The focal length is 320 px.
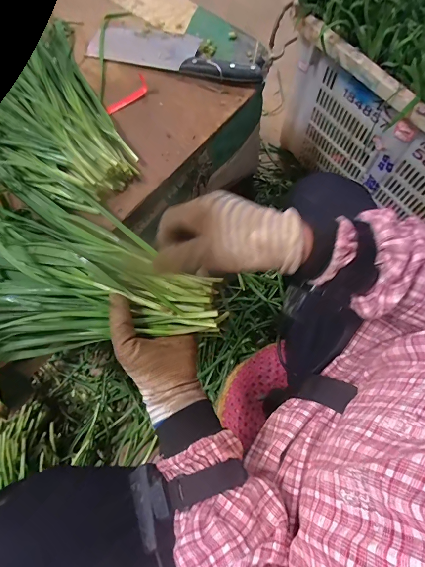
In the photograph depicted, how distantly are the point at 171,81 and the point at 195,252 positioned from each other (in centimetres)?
33.7

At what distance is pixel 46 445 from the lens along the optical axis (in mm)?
601

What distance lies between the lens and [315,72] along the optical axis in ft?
2.115

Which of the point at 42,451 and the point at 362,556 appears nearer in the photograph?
the point at 362,556

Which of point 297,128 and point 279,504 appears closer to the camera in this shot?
point 279,504

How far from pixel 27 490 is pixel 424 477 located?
0.353 metres

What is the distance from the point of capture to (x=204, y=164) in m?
0.569

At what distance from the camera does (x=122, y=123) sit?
0.456 meters

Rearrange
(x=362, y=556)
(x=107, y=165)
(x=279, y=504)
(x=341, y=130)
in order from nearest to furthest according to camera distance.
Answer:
(x=362, y=556)
(x=279, y=504)
(x=107, y=165)
(x=341, y=130)

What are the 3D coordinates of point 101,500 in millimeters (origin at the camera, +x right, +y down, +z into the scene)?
(-119, 233, 341)

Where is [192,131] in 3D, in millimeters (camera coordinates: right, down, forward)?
(-28, -217, 454)

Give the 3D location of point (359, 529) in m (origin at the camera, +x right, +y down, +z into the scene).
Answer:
(0.084, 0.140, 0.181)

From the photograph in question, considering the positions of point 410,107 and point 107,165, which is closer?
point 107,165

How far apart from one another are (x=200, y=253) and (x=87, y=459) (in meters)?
0.560

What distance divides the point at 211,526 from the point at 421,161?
651 mm

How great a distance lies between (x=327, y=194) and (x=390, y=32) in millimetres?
310

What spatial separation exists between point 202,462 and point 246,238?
0.202 m

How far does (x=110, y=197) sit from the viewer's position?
0.417 meters

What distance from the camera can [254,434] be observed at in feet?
1.602

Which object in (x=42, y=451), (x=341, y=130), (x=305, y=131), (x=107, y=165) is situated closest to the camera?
(x=107, y=165)

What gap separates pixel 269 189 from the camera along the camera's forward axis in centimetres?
83.3

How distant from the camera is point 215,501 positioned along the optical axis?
0.270m

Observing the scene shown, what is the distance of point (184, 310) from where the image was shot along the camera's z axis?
1.119ft
